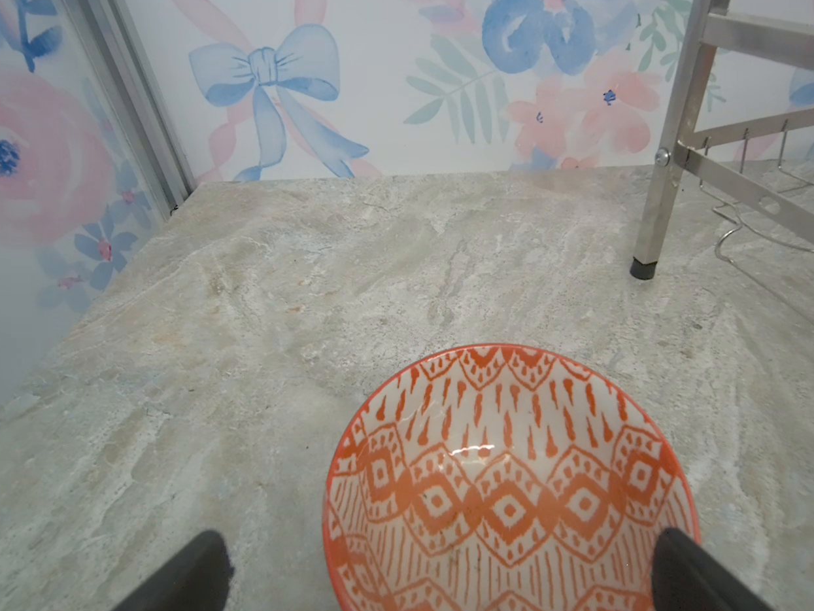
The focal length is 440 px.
How far forward of the tool tip is the red-orange bowl at (507, 511), along the tool axis?
about 2.5 inches

Is the gripper currently to the right of the red-orange bowl at (507, 511), so that it must move left? (Y/N)
N

